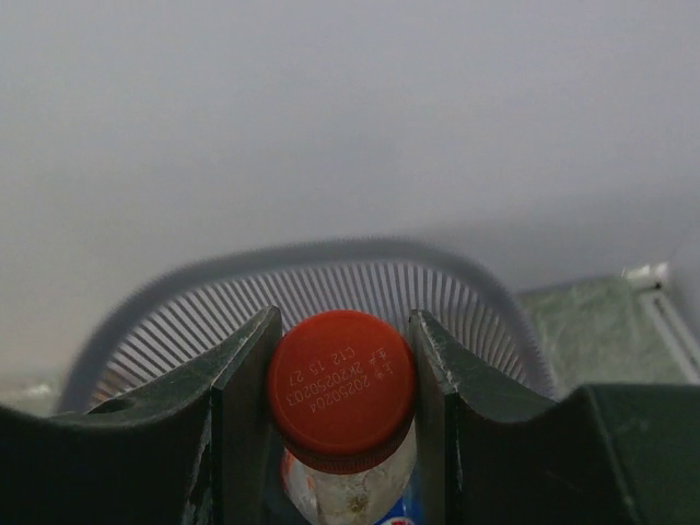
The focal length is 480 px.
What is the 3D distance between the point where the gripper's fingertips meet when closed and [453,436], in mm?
74

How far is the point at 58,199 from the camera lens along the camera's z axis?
373 millimetres

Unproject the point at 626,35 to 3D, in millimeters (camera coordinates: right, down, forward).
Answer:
(192, -158, 319)

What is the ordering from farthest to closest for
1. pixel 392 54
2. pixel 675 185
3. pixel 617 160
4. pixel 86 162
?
1. pixel 675 185
2. pixel 617 160
3. pixel 86 162
4. pixel 392 54

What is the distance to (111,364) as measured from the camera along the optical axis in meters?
0.277

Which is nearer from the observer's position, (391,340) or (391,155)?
(391,340)

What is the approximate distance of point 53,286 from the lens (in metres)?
0.451

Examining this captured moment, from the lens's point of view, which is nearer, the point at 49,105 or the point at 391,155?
the point at 49,105

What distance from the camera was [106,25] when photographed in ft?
0.908

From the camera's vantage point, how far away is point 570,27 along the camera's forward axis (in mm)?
310

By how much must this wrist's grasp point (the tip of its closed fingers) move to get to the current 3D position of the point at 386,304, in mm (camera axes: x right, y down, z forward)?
(25, 10, 170)

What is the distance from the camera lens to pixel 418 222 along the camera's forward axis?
0.446 meters

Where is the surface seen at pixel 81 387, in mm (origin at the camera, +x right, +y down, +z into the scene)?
(-144, 67, 258)

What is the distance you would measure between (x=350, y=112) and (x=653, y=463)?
0.335 m

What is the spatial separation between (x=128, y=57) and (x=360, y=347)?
26.5 cm

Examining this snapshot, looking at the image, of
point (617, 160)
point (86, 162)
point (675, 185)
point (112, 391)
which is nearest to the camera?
point (112, 391)

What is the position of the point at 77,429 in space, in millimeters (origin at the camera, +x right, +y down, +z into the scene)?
(-25, 15, 44)

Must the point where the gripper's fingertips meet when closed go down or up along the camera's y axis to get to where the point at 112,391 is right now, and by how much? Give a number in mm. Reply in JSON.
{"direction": "down", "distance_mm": 56}

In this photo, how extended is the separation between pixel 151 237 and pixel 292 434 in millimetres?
349

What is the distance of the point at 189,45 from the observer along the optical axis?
0.956 ft

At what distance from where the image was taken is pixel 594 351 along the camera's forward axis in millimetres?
515

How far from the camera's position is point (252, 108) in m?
0.331

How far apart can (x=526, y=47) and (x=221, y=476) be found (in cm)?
33.1

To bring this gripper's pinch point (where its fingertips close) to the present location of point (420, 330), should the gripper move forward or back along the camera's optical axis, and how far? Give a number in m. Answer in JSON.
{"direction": "back", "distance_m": 0.027}

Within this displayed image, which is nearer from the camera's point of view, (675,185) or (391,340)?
(391,340)

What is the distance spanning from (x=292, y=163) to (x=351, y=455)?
0.294 metres

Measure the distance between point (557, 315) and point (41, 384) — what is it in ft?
1.989
